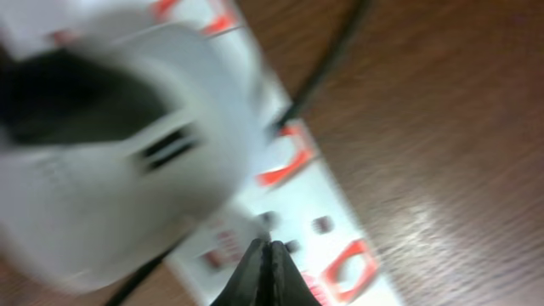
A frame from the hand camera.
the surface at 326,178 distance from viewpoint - 10.4 cm.
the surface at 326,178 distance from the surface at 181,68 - 6.6 cm.
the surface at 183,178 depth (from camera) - 6.2 cm.
